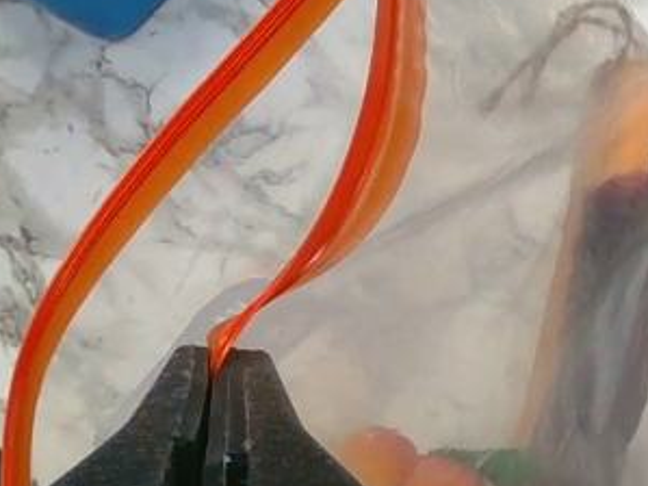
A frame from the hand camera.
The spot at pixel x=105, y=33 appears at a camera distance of 540 millimetres.
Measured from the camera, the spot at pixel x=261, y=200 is 485 millimetres away.
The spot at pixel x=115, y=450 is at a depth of 98 millimetres.
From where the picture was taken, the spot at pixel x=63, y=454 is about 482 millimetres away.
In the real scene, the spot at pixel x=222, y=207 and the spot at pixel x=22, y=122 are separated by 167 millimetres, point to point.
